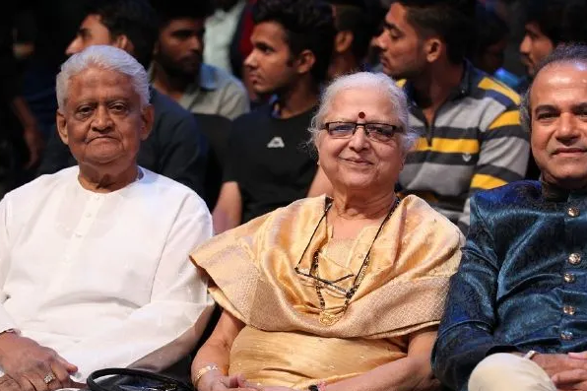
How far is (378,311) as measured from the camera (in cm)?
330

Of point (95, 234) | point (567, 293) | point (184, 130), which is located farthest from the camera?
point (184, 130)

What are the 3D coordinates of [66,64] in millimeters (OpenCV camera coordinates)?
(-676, -390, 3883)

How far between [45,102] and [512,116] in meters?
2.62

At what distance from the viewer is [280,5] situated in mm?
4941

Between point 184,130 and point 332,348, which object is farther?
point 184,130

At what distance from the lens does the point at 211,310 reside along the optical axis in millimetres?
3707

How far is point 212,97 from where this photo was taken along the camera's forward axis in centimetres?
540

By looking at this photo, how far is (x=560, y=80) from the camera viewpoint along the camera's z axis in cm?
320

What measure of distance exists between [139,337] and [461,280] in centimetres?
94

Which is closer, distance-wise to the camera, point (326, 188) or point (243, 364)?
point (243, 364)

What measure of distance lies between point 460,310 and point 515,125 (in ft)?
4.09

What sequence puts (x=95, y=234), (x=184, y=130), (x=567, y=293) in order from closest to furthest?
(x=567, y=293), (x=95, y=234), (x=184, y=130)

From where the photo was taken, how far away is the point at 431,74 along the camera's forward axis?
4503 mm

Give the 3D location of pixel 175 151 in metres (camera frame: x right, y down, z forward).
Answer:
(-0.42, -0.16, 4.63)

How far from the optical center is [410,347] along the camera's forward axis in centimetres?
335

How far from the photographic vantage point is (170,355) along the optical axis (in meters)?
3.64

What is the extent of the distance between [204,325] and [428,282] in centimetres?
72

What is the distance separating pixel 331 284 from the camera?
135 inches

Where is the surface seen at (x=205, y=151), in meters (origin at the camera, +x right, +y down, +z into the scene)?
(-0.32, -0.16, 4.78)

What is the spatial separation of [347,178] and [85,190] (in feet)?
2.89

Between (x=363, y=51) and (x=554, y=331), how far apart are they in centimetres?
284
